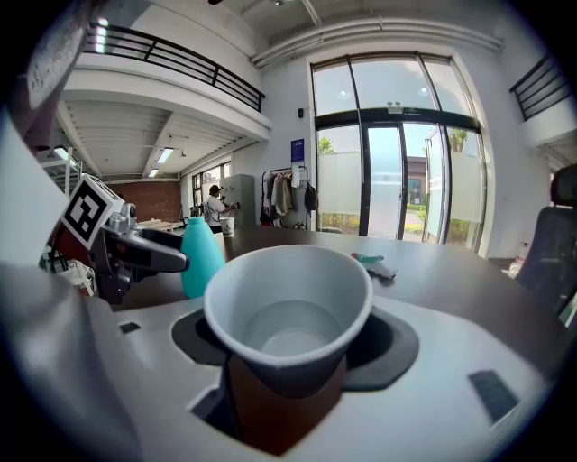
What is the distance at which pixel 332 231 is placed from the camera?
2733 millimetres

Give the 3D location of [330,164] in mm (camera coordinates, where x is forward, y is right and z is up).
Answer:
(2502, 784, 1197)

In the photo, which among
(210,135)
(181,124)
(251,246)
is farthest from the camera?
(210,135)

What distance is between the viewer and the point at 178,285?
22.5cm

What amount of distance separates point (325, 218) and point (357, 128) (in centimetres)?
189.4

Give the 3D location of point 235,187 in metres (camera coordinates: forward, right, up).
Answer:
(2.946, -1.269, 0.876)

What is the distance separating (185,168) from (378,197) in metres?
7.04

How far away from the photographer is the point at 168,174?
461.5cm

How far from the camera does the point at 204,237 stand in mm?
179

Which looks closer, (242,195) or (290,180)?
(290,180)

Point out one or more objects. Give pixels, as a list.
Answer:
- cup (289, 307)

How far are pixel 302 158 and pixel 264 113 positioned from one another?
1.65m

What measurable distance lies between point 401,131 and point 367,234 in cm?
198.6

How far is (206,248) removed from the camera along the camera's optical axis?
17.7 cm

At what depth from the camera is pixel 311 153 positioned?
7.787ft

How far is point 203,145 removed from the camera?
3.17m

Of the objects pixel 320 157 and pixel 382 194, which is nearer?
pixel 382 194

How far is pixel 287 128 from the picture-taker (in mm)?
2499
